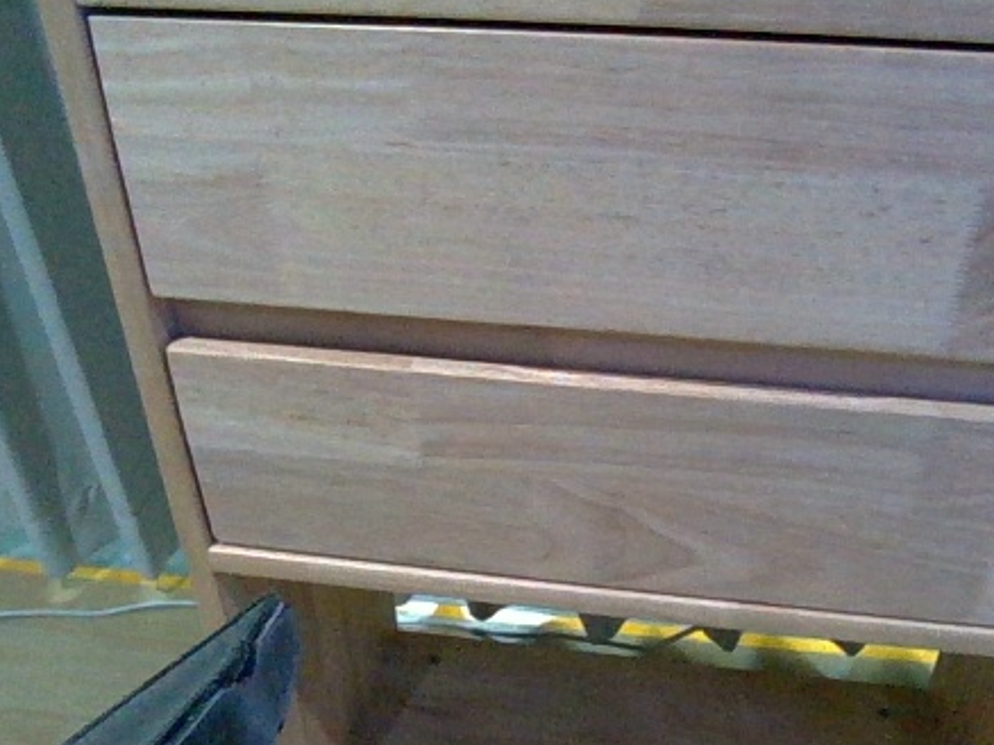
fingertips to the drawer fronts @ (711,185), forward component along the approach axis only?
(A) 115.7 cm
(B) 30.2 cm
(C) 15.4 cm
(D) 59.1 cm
(B) 30.2 cm
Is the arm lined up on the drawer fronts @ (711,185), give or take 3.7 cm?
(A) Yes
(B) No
(B) No
